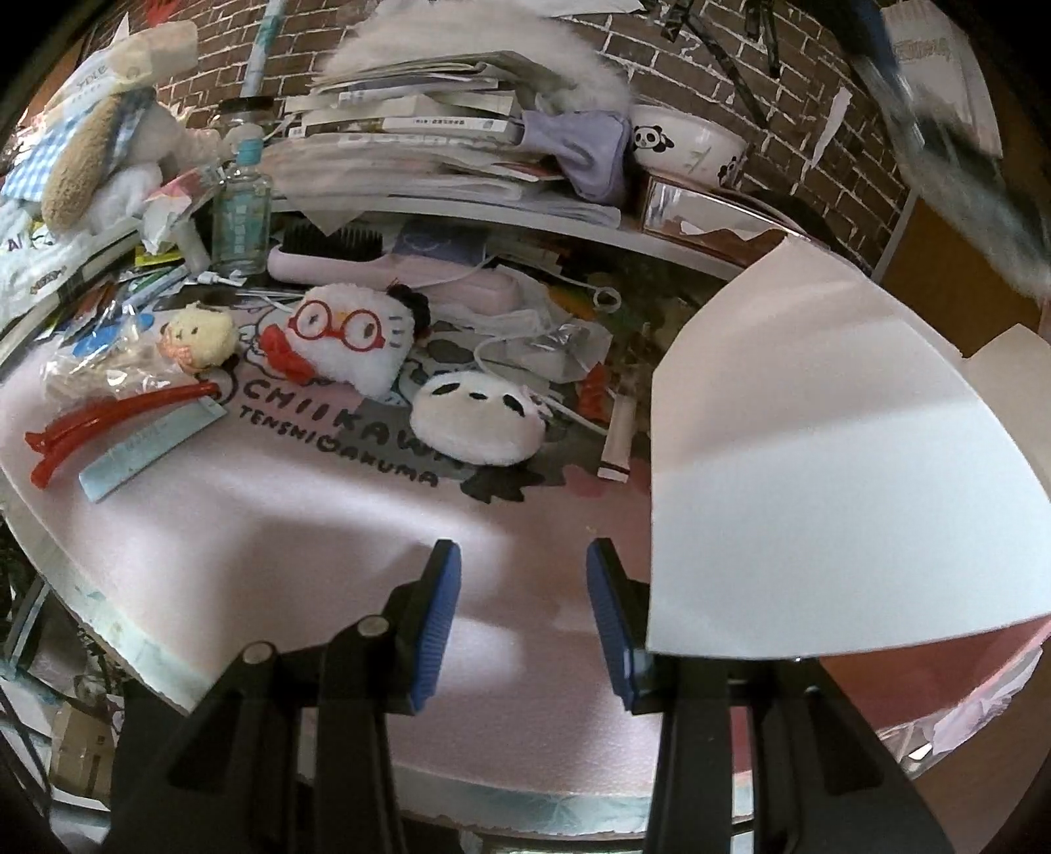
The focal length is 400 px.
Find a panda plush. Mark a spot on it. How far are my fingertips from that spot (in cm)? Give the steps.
Where the fingertips would meet: pixel (528, 555), depth ≈ 12.9 cm
Panda plush: pixel (480, 421), depth ≈ 16.0 cm
Forward = object depth - fingertip depth = 16.0 - 12.9 = 3.1 cm
Right of the fingertips ≈ -1.9 cm
Down from the fingertips ≈ -4.6 cm
Total distance = √(forward² + right² + down²) = √(3.1² + (-1.9)² + (-4.6)²) = 5.9 cm
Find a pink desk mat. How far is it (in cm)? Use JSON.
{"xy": [329, 546], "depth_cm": 12.8}
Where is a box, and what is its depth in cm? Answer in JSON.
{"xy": [841, 473], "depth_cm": 4.6}
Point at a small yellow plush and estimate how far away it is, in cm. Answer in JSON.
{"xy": [201, 339], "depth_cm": 14.9}
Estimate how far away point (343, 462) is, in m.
0.157
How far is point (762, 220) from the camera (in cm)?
23.5
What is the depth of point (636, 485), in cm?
19.7
